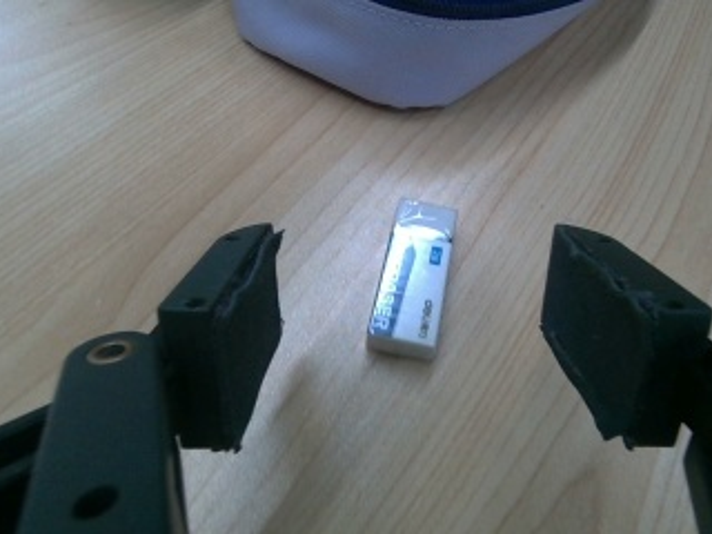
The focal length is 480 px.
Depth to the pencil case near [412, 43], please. The pencil case near [412, 43] appears at a camera distance of 14.5cm.
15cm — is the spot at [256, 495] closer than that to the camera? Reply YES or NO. YES
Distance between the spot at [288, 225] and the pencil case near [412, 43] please Measured in 3D, the distance from the spot at [288, 225] to the pencil case near [412, 43] is 6.7cm.
